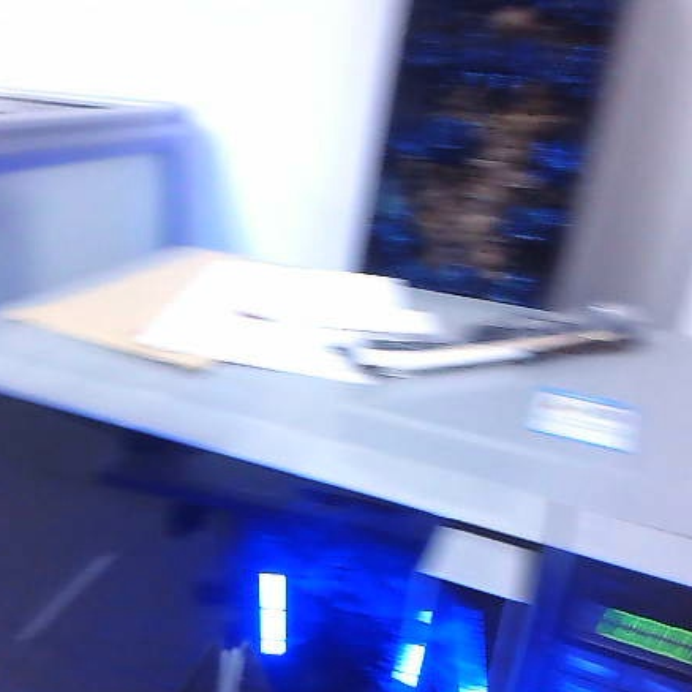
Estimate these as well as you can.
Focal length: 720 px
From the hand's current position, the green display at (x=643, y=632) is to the right.
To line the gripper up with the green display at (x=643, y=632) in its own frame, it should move 0.142 m right and 0.151 m down.
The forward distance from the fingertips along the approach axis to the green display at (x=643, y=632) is 0.129 m.
